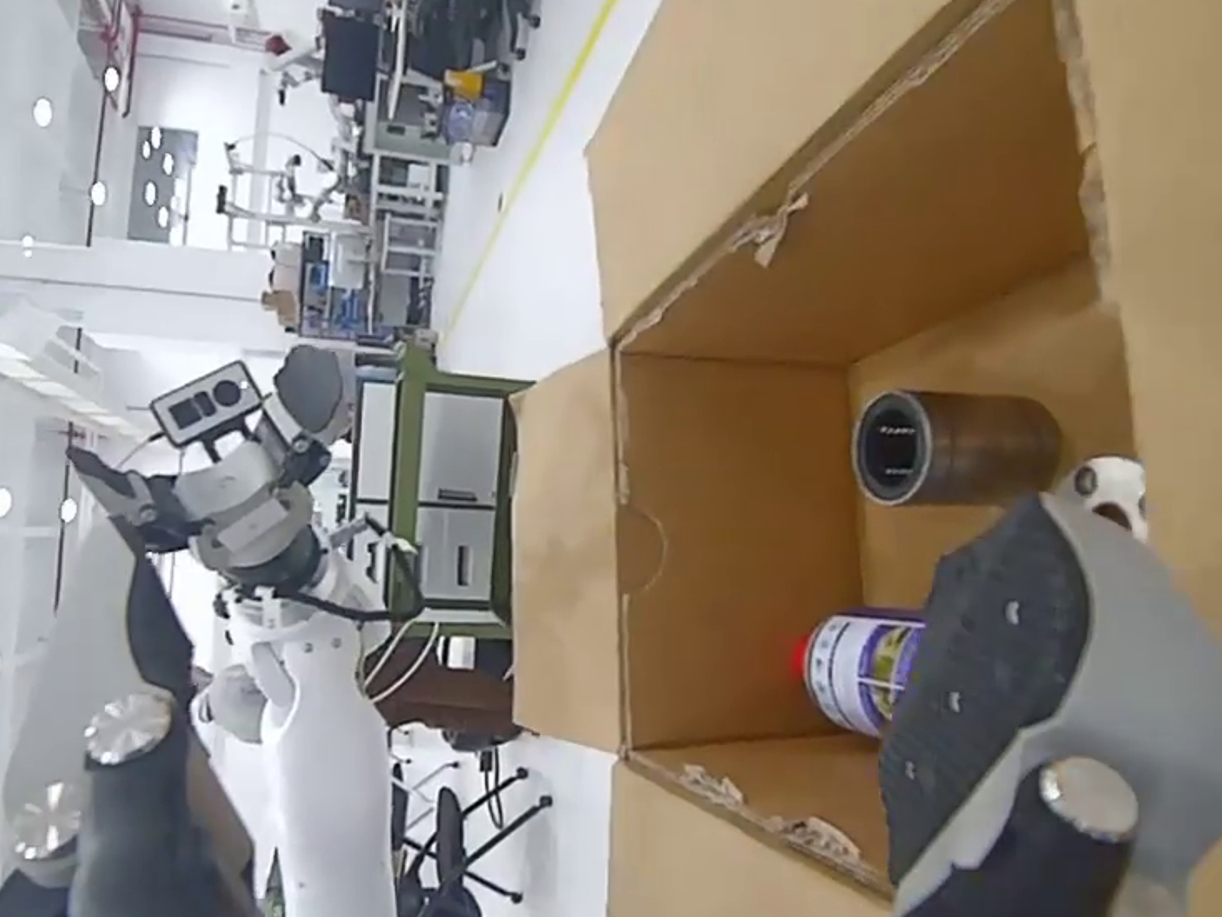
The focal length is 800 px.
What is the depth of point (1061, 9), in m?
0.166
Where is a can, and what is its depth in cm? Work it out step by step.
Location: (856, 661)
Opposite edges: (839, 725), (870, 611)
Span in the image = √((870 - 839)² + (725 - 611)²) = 118 px
Physical span ≈ 5.9 cm
Depth = focal length · physical span / span in the image = 800 · 5.9 / 118 = 40.0 cm
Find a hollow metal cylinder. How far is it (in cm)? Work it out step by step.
Location: (922, 447)
Opposite edges: (854, 447), (1059, 447)
Span in the image = 1059 - 854 = 205 px
Physical span ≈ 8.7 cm
Depth = focal length · physical span / span in the image = 800 · 8.7 / 205 = 34.0 cm
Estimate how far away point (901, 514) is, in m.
0.446
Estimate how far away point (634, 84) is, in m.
0.394
